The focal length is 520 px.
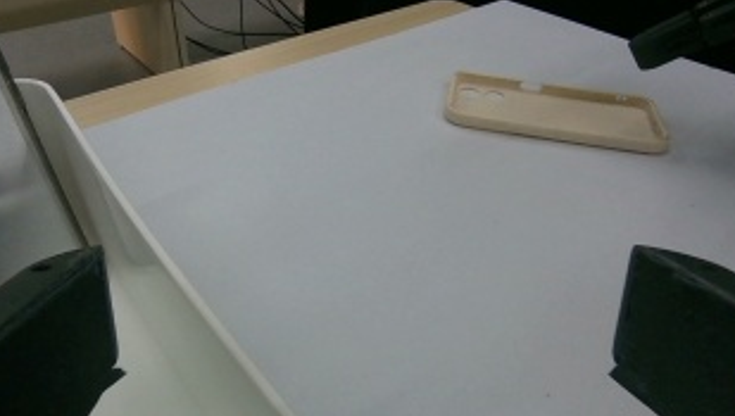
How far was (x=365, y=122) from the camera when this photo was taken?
1.383 feet

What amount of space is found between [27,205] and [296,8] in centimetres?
203.5

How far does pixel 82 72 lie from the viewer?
6.207ft

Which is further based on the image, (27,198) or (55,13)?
(55,13)

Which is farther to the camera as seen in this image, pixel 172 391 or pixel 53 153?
pixel 53 153

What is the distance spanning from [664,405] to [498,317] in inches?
7.58

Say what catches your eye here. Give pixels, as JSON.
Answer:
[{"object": "white bin", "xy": [179, 307]}]

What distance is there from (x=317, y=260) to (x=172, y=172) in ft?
0.429

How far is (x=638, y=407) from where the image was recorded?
0.240 m

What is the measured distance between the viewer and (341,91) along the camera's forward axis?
18.14 inches

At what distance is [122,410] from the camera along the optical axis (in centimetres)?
21.3

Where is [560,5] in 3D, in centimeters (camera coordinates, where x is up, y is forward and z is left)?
(43.5, 116.2, -41.1)

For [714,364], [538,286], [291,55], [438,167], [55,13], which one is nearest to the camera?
[714,364]

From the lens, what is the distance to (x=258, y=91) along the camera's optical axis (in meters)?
0.450

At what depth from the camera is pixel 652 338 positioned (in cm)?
8.6

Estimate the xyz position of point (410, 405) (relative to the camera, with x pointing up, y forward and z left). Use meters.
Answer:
(-0.088, 0.229, -0.019)

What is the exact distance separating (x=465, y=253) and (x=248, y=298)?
12.9 centimetres

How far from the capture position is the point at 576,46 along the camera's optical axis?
571mm
